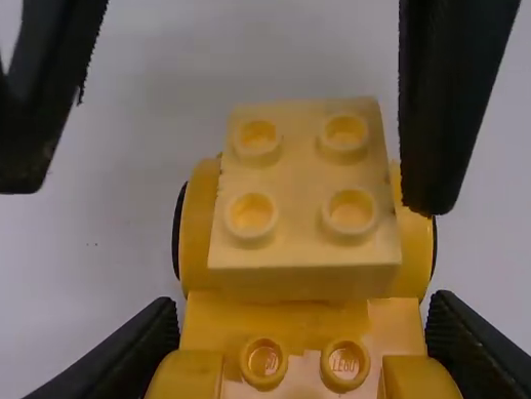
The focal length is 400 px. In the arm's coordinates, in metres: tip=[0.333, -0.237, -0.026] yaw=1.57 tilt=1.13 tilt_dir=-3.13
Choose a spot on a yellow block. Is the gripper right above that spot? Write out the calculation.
Yellow block: at (186, 383)
Spot straight below the gripper: (302, 317)
Gap right in the image: about -0.021 m
Gap up in the image: about -0.017 m
Image right, in the arm's axes = (cos(yaw), sin(yaw)) = (cos(1.57), sin(1.57)) = (0.001, 1.000)
Image up, in the arm's axes = (-sin(yaw), cos(yaw)) = (-1.000, 0.001)
Move = gap right * image right + gap up * image up = -0.021 * (0.001, 1.000) + (-0.017) * (-1.000, 0.001) = (0.017, -0.021) m
Goal = tip + move = (0.333, -0.237) + (0.017, -0.021) = (0.350, -0.258) m
Length of the move = sqrt(0.017^2 + (-0.021)^2) = 0.027 m
Lined up (within 0.02 m)? 0.027 >= 0.02, so no
